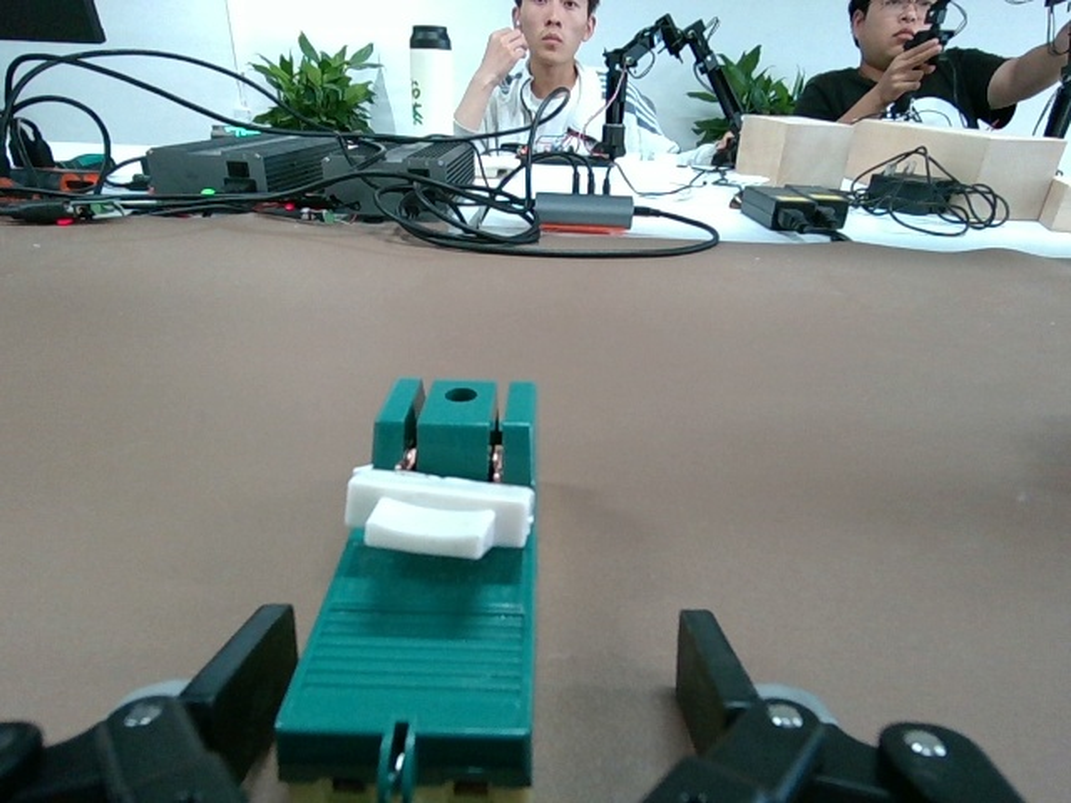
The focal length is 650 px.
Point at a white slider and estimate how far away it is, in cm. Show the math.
Position in the image: (410, 511)
Endpoints: (347, 503), (530, 527)
Size in the image = sqrt((530 - 347)^2 + (527 - 503)^2) = 185 px
Actual size: about 3.8 cm
Depth = focal length * actual size / size in the image = 650 * 3.8 / 185 = 13.4 cm
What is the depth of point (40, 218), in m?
0.560
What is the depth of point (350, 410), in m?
0.272
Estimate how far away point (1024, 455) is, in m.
0.255
